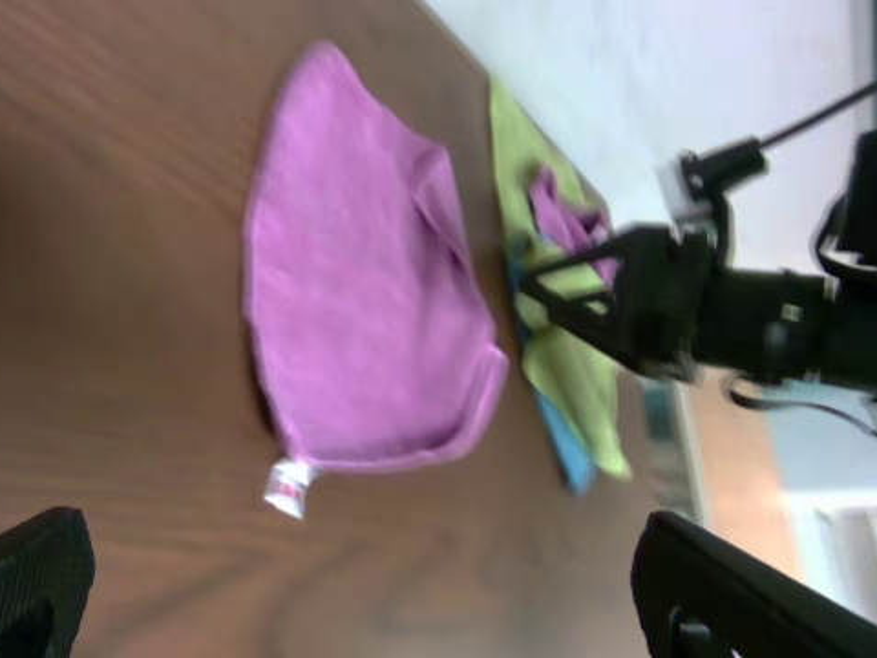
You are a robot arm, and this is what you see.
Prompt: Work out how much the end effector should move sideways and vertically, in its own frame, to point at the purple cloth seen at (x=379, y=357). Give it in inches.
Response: The gripper should go 0.6 inches to the right and 5.2 inches down.

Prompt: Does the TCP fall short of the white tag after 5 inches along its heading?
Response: Yes.

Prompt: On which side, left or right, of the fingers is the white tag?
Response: I'd say left.

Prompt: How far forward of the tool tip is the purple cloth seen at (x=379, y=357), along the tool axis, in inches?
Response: About 11.8 inches along the axis.

